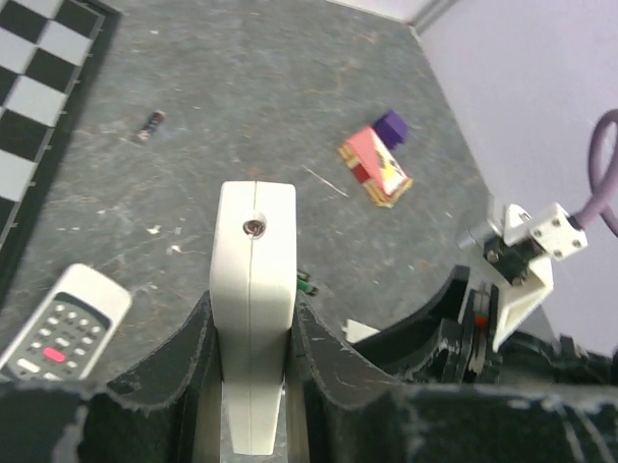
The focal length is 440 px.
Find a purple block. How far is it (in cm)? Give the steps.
Location: (389, 127)
Endpoints: (381, 116), (402, 143)
Size in the image = √((402 - 381)² + (143 - 116)²) = 34 px
Real size ≈ 4.6 cm
Depth = focal length · real size / size in the image = 440 · 4.6 / 34 = 59.5 cm
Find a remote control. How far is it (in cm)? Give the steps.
Location: (54, 351)
Endpoints: (30, 316), (94, 364)
Size in the image = √((94 - 30)² + (364 - 316)²) = 80 px
Real size ≈ 5.4 cm
Depth = focal length · real size / size in the image = 440 · 5.4 / 80 = 29.7 cm
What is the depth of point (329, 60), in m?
0.625
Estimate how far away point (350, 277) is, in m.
0.492
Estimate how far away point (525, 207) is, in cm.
72.8
